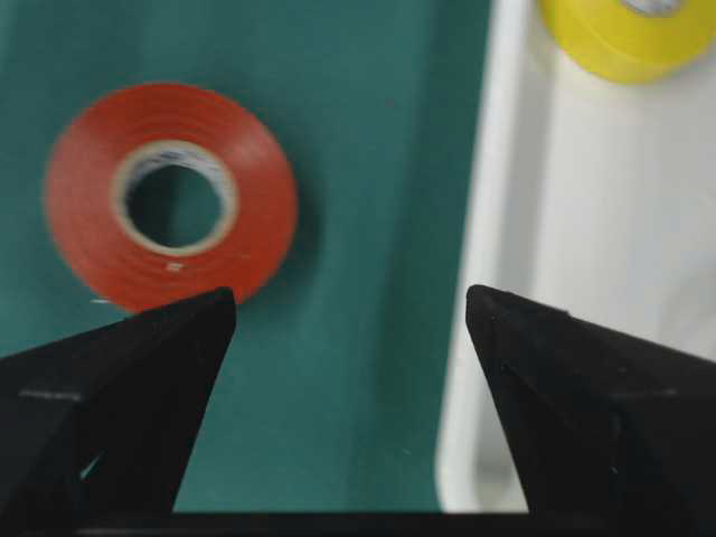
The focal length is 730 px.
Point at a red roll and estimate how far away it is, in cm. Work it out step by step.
Location: (148, 128)
Edge pixels: (46, 205), (295, 184)
Size in the image = sqrt((295 - 46)**2 + (205 - 184)**2) = 250 px
Real size ~ 7.5 cm
Depth = focal length * real size / size in the image = 730 * 7.5 / 250 = 21.9 cm
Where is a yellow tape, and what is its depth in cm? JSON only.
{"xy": [630, 45], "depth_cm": 26.5}
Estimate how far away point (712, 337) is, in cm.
27.9
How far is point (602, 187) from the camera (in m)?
0.278
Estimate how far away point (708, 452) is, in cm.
7.8
